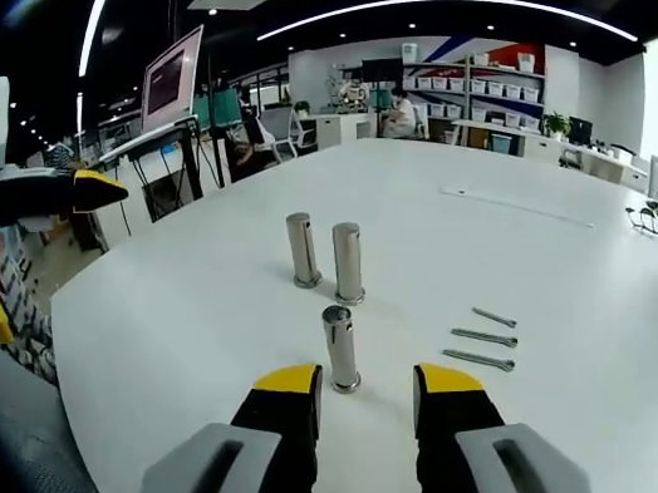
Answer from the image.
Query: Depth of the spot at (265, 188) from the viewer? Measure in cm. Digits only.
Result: 51.3
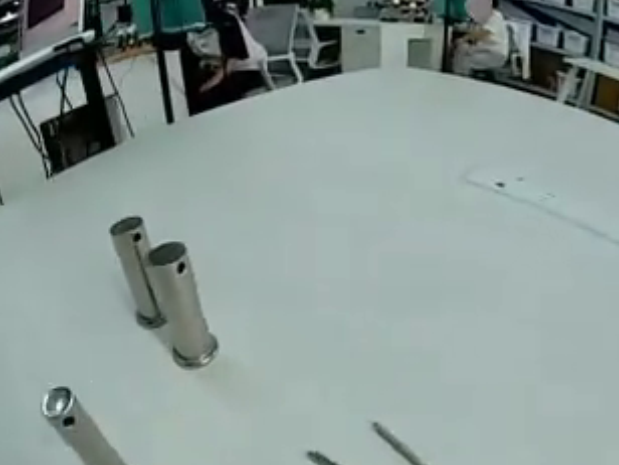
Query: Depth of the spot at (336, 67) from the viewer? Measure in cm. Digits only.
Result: 344.9
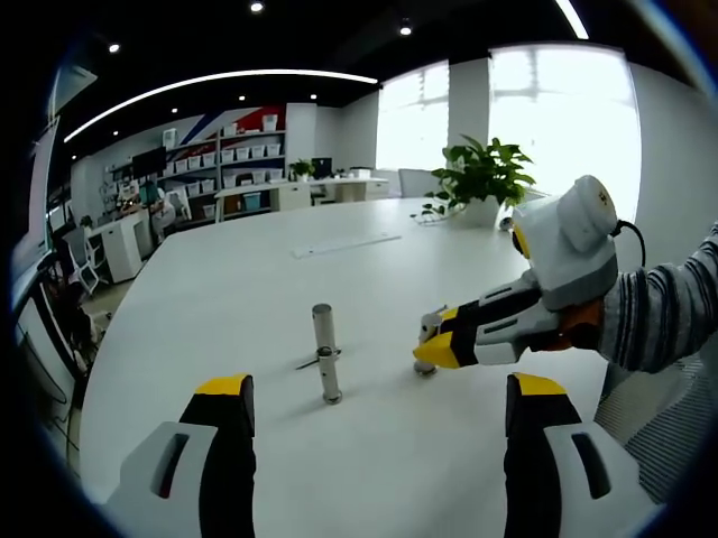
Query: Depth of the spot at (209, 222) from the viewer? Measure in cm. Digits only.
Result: 381.4
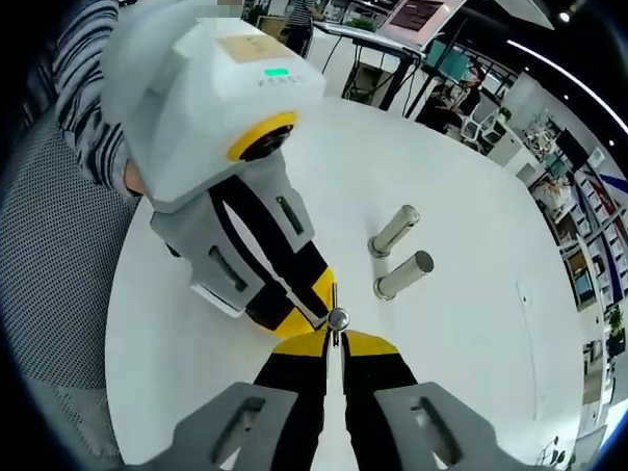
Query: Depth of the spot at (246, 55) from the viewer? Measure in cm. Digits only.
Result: 4.3
